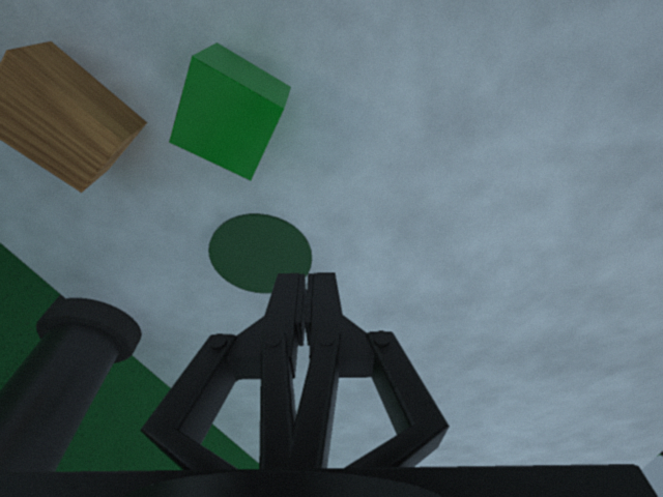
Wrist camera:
farther from viewpoint the coaster at (258, 251) vs the block at (228, 110) - the coaster
the spot at (482, 305) distance to camera - 33.4 centimetres
farther from camera (the spot at (637, 230) vs the spot at (152, 44)) - the spot at (637, 230)
depth to the spot at (545, 154) - 23.0 centimetres
measured depth of the spot at (205, 55) - 15.6 centimetres
farther object (the spot at (576, 462) | the spot at (45, 124)) - the spot at (576, 462)
